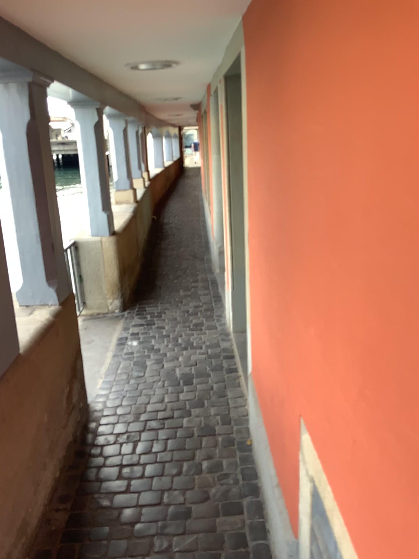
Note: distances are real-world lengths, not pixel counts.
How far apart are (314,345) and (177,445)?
1.62m

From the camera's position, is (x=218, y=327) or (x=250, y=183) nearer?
(x=250, y=183)

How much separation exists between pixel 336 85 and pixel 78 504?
6.68ft

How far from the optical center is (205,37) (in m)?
2.21

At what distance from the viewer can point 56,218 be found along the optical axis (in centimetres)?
249

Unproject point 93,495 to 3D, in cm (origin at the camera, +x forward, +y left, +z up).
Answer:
(212, 53, -103)

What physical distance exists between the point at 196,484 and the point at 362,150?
6.21 ft

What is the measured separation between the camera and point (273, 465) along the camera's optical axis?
1568 millimetres

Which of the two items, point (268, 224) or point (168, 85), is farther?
point (168, 85)

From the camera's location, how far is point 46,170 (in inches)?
93.4

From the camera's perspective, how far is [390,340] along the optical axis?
0.62 metres

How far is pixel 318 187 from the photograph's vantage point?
96 cm

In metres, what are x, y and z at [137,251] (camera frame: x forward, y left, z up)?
(4.98, 0.77, 0.24)

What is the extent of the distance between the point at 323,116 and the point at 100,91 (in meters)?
2.87

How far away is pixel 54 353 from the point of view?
2.32m

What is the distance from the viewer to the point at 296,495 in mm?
1391

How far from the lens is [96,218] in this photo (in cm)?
420

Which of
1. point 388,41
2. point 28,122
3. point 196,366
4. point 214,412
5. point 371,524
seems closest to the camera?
point 388,41

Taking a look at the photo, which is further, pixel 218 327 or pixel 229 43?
pixel 218 327

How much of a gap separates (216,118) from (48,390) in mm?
2283

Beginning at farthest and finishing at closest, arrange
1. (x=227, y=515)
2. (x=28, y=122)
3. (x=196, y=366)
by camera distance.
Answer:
(x=196, y=366)
(x=28, y=122)
(x=227, y=515)

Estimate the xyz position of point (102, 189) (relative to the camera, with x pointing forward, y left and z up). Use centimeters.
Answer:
(419, 97, 76)

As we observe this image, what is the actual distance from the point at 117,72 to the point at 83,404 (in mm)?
2162
